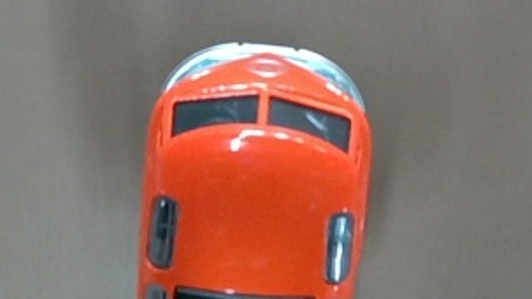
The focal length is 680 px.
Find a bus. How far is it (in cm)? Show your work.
Position in the image: (260, 134)
Edge pixels: (139, 268), (352, 287)
Span in the image = sqrt((352 - 139)**2 + (287 - 268)**2) = 214 px
Real span ~ 4.4 cm
Distance = focal length * real span / span in the image = 680 * 4.4 / 214 = 14.0 cm
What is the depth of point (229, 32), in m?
0.17
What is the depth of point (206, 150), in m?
0.13
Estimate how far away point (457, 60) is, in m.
0.17
